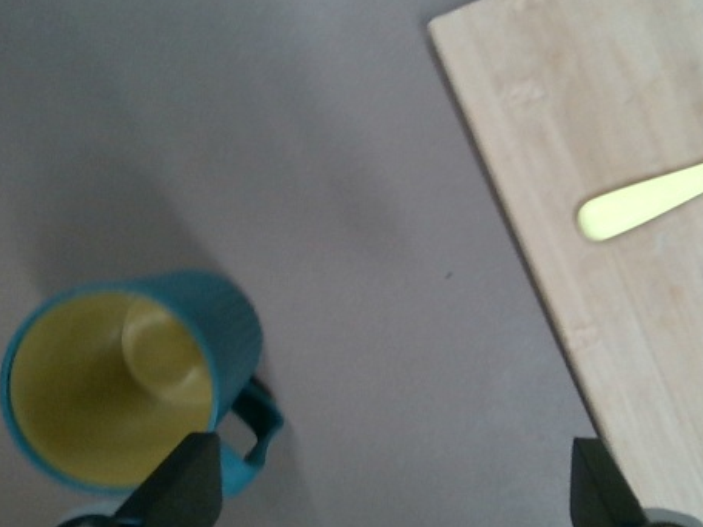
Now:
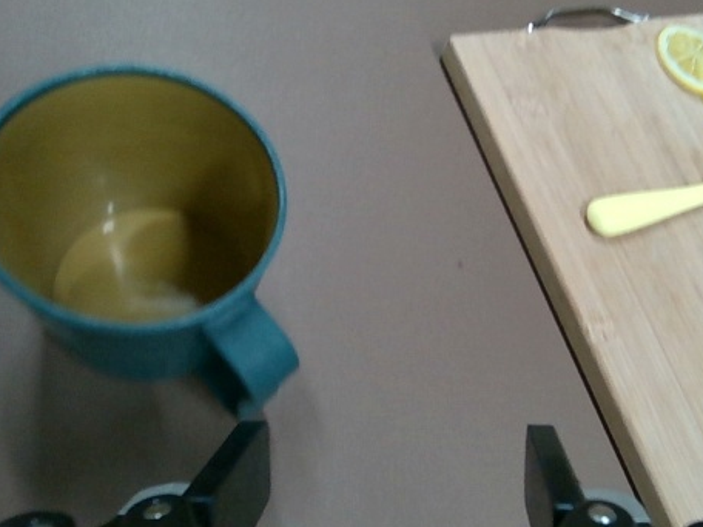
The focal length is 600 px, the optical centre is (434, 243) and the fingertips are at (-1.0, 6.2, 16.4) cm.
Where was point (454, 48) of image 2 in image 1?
[434, 37]
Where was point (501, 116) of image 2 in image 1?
[488, 114]
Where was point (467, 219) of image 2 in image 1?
[457, 227]
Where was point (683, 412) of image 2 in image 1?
[661, 403]
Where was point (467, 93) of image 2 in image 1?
[453, 88]
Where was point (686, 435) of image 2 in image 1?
[661, 423]
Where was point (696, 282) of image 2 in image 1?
out of view
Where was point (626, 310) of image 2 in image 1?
[614, 312]
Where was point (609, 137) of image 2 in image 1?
[624, 109]
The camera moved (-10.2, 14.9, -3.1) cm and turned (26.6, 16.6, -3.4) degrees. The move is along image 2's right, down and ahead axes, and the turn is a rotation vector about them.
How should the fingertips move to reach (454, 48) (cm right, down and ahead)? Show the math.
In image 1: (434, 37)
Lens distortion: small
With the camera's turn undone = (434, 37) rotated by (-26.6, -16.6, 3.4) degrees = (260, 318)
Parallax in y = 318 − 48 = 270 px
Pixels from centre = 318 − 243 = 75 px
Depth = (focal length × move down − pixels from centre × move ahead) ÷ parallax = (600 × 14.9 − 75 × (-3.1)) ÷ 270 = (8940 − (-232.5)) ÷ 270 = 9172.5 ÷ 270 = 34.0 cm
Right of the camera = (x − centre x) × depth ÷ focal length = (454 − 434) × 34.0 ÷ 600 = 1.1 cm
Down from the camera = (y − centre y) × depth ÷ focal length = (48 − 243) × 34.0 ÷ 600 = -11.1 cm
Offset = (right, down, depth) − fingertips = (1.1, -11.1, 34.0) − (-1.0, 6.2, 16.4) = (2.1, -17.3, 17.6) cm
Would closing now pinch that exact spot? no
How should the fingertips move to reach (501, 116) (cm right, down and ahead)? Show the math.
In image 1: (488, 114)
Lens distortion: small
With the camera's turn undone = (488, 114) rotated by (-26.6, -16.6, 3.4) degrees = (308, 398)
Parallax in y = 398 − 116 = 282 px
Pixels from centre = 398 − 243 = 155 px
Depth = (focal length × move down − pixels from centre × move ahead) ÷ parallax = (600 × 14.9 − 155 × (-3.1)) ÷ 282 = (8940 − (-480.5)) ÷ 282 = 9420.5 ÷ 282 = 33.4 cm
Right of the camera = (x − centre x) × depth ÷ focal length = (501 − 434) × 33.4 ÷ 600 = 3.7 cm
Down from the camera = (y − centre y) × depth ÷ focal length = (116 − 243) × 33.4 ÷ 600 = -7.1 cm
Offset = (right, down, depth) − fingertips = (3.7, -7.1, 33.4) − (-1.0, 6.2, 16.4) = (4.7, -13.3, 17.0) cm
Would closing now pinch that exact spot? no
